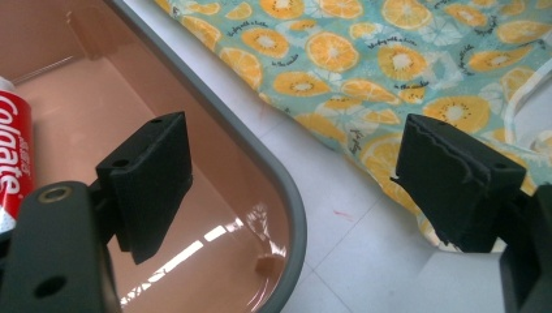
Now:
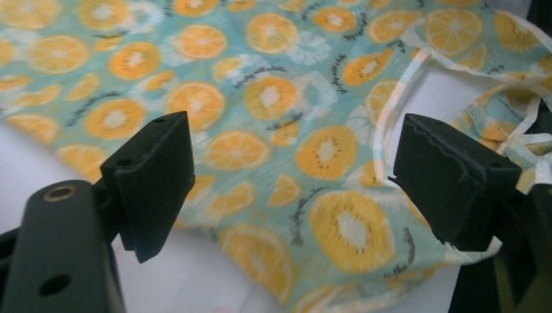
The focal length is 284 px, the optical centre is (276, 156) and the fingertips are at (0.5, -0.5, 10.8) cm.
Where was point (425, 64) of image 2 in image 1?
out of view
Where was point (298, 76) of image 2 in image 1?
[428, 51]
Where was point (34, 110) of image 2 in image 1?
[201, 16]
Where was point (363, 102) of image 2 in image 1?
[499, 80]
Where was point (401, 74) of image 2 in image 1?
[539, 66]
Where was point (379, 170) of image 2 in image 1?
[509, 138]
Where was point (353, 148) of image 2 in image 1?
[485, 114]
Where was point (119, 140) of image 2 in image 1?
[270, 57]
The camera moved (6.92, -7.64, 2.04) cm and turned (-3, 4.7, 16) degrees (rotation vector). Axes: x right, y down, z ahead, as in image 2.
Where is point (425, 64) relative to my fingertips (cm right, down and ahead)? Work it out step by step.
Match in image 1: out of view, so can't triangulate
Depth ≈ 24.4 cm
Right of the camera = (x - centre x) × depth / focal length = (425 - 276) × 24.4 / 284 = 12.8 cm
Down from the camera = (y - centre y) × depth / focal length = (64 - 156) × 24.4 / 284 = -7.9 cm
From the fingertips = (right, down, depth) - fingertips = (12.8, -7.9, 24.4) - (0.5, -0.5, 10.8) = (12.3, -7.4, 13.6) cm
Between the fingers? no
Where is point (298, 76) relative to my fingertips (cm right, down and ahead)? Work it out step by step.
Match in image 1: (428, 51)
Lens distortion: small
With the camera's turn undone = (428, 51) rotated by (3, -4.7, -16) degrees = (367, 3)
Disparity in y = 3 - 76 = -73 px
Pixels from centre = 3 - 156 = -153 px
Depth = (focal length × move down - pixels from centre × move ahead) / disparity = (284 × (-7.64) - (-153) × 2.04) / (-73) = (-2169.76 - (-312.12)) / (-73) = -1857.64 / (-73) = 25.4 cm
Right of the camera = (x - centre x) × depth / focal length = (298 - 276) × 25.4 / 284 = 2.0 cm
Down from the camera = (y - centre y) × depth / focal length = (76 - 156) × 25.4 / 284 = -7.2 cm
From the fingertips = (right, down, depth) - fingertips = (2.0, -7.2, 25.4) - (0.5, -0.5, 10.8) = (1.5, -6.7, 14.6) cm
Between the fingers? no
